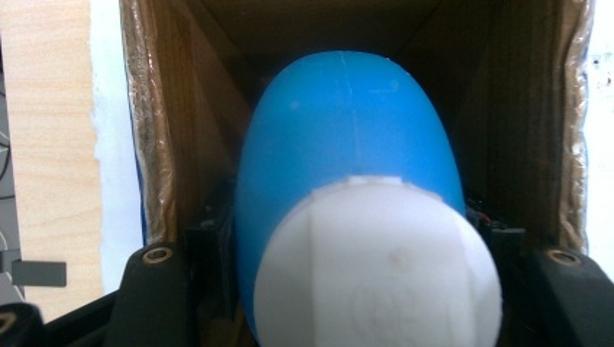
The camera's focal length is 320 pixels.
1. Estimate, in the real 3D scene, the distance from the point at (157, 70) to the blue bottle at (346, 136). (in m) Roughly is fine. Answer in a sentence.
Taking depth into account, the point at (157, 70) and the blue bottle at (346, 136) are 0.05 metres apart.
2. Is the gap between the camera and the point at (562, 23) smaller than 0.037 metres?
no
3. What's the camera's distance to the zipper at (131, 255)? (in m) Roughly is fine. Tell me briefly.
I can't see the zipper here.
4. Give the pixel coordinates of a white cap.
(377, 263)
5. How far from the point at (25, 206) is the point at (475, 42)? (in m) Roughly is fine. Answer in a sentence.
The distance separating the point at (475, 42) and the point at (25, 206) is roughly 0.34 metres.
